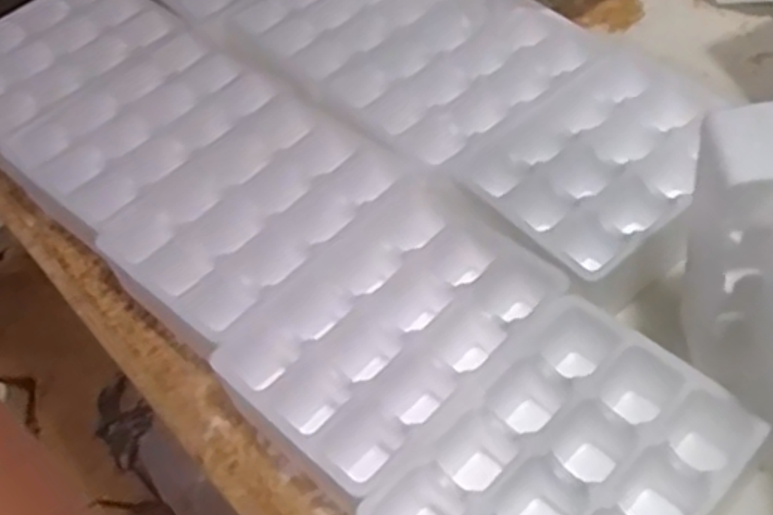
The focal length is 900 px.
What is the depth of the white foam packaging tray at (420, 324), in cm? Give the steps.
Opposite edges: (274, 434), (484, 223)
Real span ≈ 24.5 cm
Span in pixels = sqrt((484 - 274)^2 + (434 - 223)^2) = 298 px
Distance from the camera = focal length * real span / span in pixels = 900 * 24.5 / 298 = 74.0 cm
